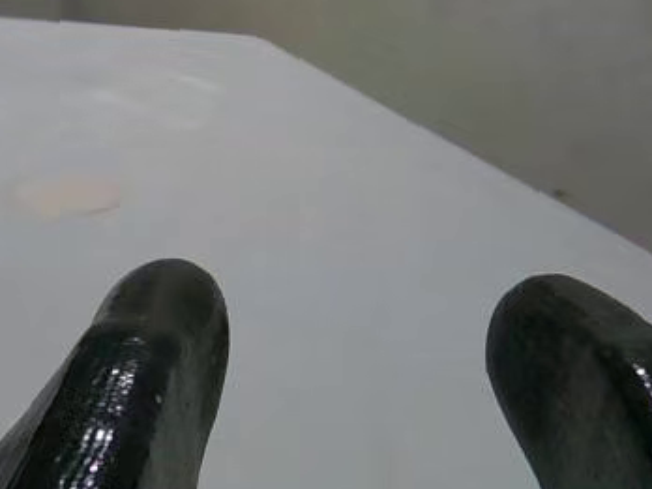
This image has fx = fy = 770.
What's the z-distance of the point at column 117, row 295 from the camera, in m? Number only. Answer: 0.089
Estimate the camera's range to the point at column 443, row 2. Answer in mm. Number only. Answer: 911
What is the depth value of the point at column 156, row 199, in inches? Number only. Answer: 17.1
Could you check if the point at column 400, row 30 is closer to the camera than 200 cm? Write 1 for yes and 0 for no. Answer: 1
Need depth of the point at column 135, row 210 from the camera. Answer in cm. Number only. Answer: 41.6
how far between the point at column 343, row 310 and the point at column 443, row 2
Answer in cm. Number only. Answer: 64.3
